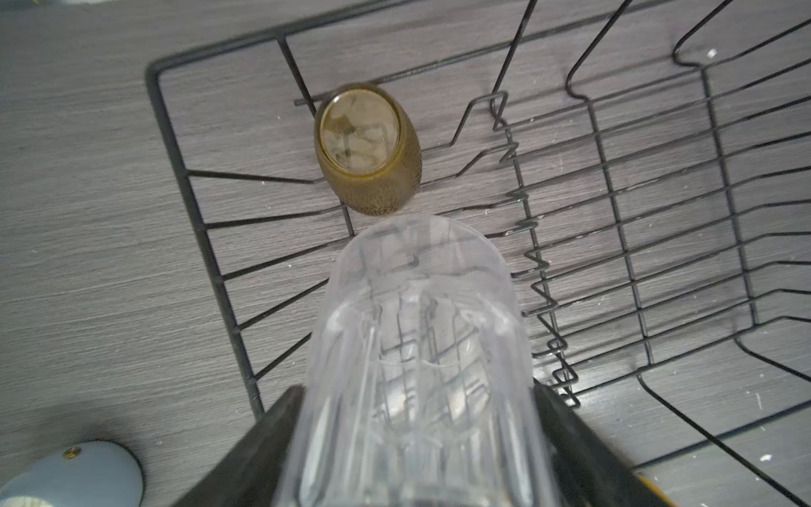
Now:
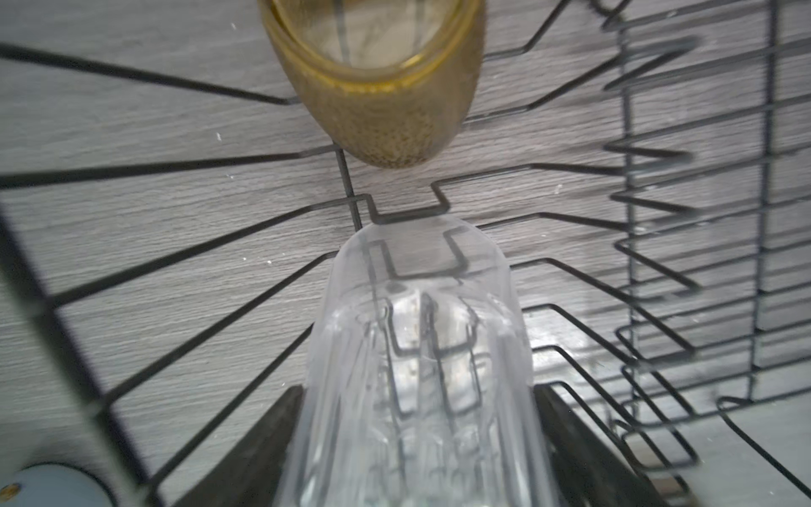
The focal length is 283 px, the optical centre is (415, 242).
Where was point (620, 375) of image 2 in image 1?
[548, 350]
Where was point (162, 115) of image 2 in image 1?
[227, 170]
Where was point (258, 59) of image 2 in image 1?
[291, 136]
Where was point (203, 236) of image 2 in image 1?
[245, 248]
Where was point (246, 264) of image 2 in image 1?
[273, 267]
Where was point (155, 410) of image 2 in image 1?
[191, 387]
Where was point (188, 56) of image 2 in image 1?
[248, 135]
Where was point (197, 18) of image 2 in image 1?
[256, 114]
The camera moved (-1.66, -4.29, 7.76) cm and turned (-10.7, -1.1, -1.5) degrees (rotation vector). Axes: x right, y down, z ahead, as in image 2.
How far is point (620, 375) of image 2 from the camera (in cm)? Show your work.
Same point in image 1: (548, 350)
Lens distortion: small
Without the rotation = (548, 350) rotated by (10.7, 1.1, 1.5) degrees = (545, 297)
Disparity in y = 297 - 375 = -78 px
Pixels from centre = 297 - 242 = 55 px
Depth = (focal length * move down - pixels from centre * move ahead) / disparity = (283 * (-4.29) - 55 * 7.76) / (-78) = (-1214.07 - 426.8) / (-78) = -1640.87 / (-78) = 21.0 cm
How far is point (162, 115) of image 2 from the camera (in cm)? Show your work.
Same point in image 1: (227, 170)
Lens distortion: small
Without the rotation = (227, 170) rotated by (10.7, 1.1, 1.5) degrees = (225, 106)
Disparity in x = 225 - 162 = 63 px
Pixels from centre = 225 - 415 = -190 px
Depth = (focal length * move right - pixels from centre * move ahead) / disparity = (283 * (-1.66) - (-190) * 7.76) / 63 = (-469.78 - (-1474.4)) / 63 = 1004.62 / 63 = 15.9 cm
